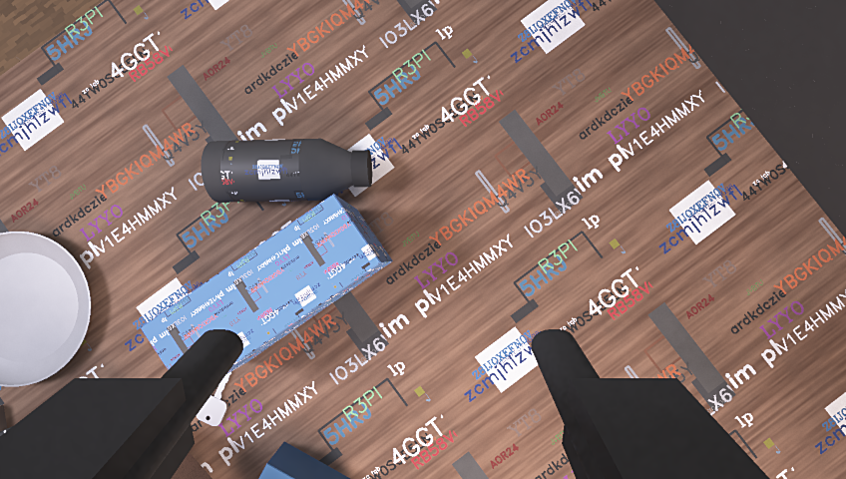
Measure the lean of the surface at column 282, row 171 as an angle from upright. ~77°
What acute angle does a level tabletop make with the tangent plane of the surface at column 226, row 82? ~0°
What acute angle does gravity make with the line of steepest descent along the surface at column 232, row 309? ~90°
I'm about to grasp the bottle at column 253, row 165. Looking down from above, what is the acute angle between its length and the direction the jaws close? ~1°
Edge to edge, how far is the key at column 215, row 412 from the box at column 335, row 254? ~0.014 m
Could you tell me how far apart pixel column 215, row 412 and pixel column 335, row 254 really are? ~0.203 m
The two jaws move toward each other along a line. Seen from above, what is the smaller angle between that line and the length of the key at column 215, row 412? ~66°
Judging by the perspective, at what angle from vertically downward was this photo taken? ~2°
